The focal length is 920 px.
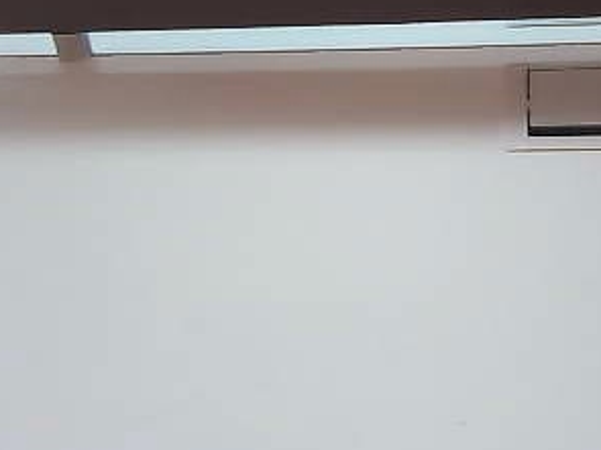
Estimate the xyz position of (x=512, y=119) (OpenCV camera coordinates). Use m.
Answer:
(0.119, -0.060, 0.511)

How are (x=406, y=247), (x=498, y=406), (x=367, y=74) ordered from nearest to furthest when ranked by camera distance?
(x=498, y=406) → (x=406, y=247) → (x=367, y=74)

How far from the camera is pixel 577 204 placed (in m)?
0.43

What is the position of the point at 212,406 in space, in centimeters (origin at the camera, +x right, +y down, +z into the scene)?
(-3.1, 6.6, 34.6)

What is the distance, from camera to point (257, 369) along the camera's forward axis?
35.9 centimetres

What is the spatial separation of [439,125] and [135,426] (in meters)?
0.26

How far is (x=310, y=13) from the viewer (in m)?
0.61

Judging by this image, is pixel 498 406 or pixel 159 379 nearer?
pixel 498 406

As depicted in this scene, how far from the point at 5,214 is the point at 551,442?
30.5 centimetres

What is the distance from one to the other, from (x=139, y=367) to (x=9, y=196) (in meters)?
0.17

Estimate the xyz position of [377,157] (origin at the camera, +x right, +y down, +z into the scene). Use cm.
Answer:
(4.1, -3.6, 49.3)

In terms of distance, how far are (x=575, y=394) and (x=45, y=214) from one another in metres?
0.28

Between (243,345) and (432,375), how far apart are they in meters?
0.08

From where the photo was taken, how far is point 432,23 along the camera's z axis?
23.49 inches

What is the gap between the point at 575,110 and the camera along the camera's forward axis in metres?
0.51

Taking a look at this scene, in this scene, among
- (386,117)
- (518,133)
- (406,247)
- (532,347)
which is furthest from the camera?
(386,117)

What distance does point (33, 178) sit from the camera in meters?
0.52

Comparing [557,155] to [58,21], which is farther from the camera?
[58,21]

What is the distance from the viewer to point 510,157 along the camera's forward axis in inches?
18.69

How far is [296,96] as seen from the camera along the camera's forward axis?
57.3 centimetres

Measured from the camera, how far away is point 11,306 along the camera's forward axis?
41.8 centimetres

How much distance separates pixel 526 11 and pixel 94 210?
0.29m

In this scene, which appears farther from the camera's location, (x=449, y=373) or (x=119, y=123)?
(x=119, y=123)
